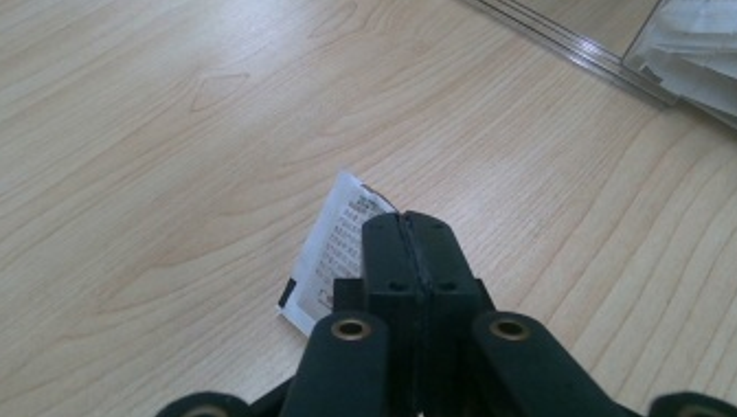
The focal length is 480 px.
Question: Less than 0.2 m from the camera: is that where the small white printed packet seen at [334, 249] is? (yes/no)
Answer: yes

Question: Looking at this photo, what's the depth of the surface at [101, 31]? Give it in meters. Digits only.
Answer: 0.227

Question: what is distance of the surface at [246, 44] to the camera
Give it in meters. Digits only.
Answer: 0.226

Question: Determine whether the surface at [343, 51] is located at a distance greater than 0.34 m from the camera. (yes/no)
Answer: no

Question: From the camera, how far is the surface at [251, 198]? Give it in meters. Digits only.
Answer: 0.180

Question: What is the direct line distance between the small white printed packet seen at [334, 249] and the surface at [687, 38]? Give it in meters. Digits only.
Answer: 0.169

